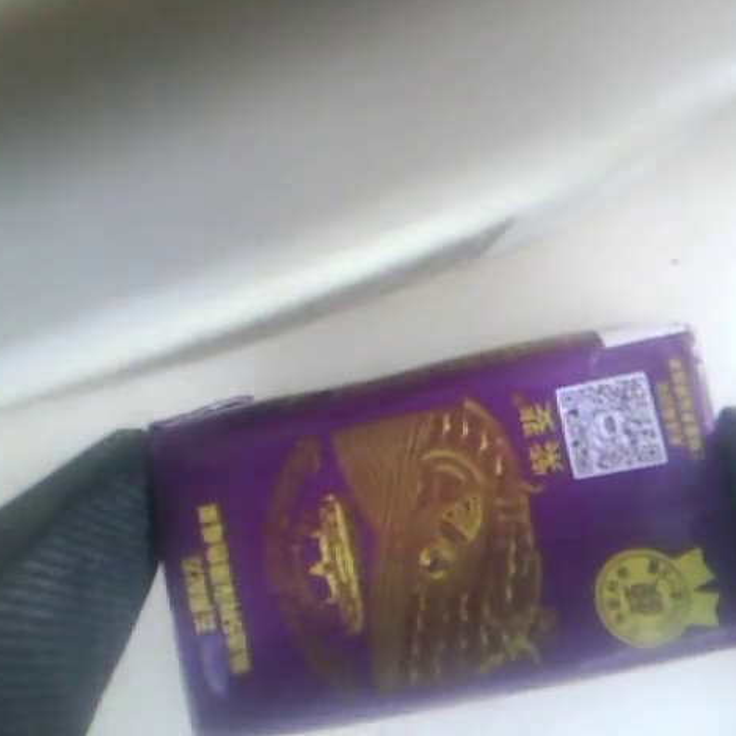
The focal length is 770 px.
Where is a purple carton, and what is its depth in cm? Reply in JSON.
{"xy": [504, 520], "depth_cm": 9.2}
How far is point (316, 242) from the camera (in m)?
0.16
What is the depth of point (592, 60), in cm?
15.9
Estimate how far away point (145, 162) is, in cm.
16.2
